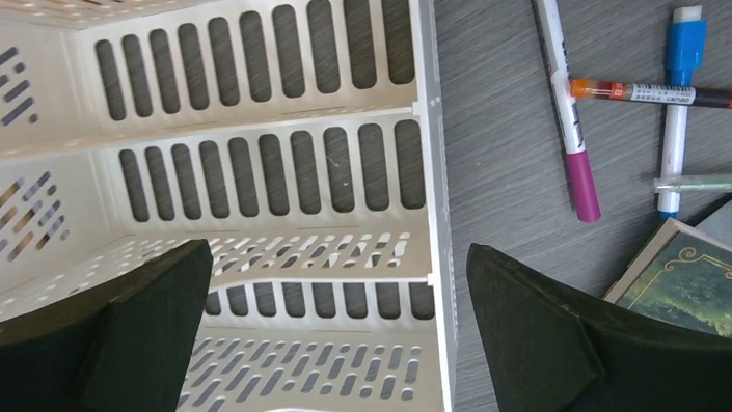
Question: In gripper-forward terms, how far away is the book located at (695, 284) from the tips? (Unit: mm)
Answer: Roughly 35 mm.

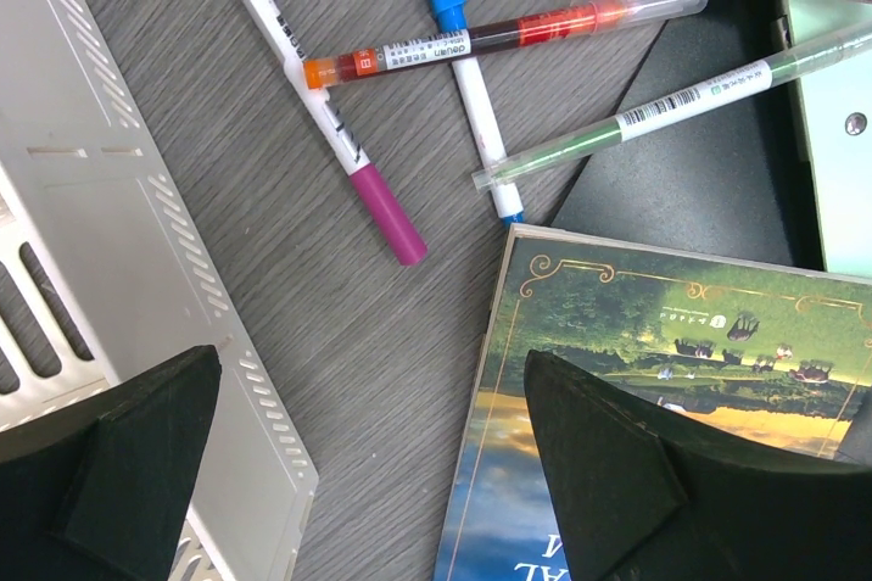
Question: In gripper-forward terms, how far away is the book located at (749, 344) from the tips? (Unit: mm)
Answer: Roughly 30 mm.

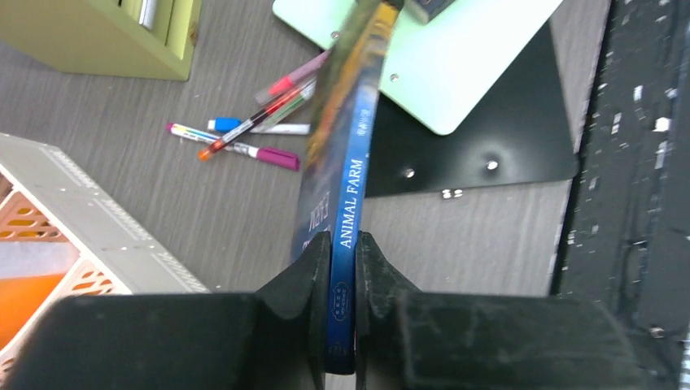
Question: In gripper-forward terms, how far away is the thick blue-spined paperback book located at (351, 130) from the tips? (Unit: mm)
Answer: Roughly 25 mm.

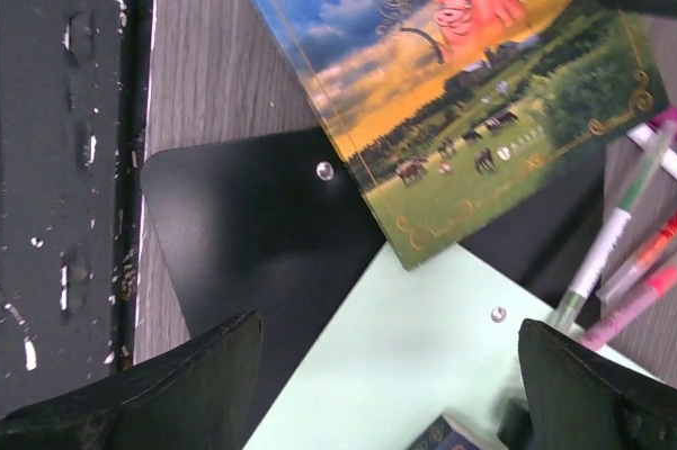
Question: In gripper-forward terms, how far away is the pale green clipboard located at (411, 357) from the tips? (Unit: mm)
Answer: Roughly 42 mm.

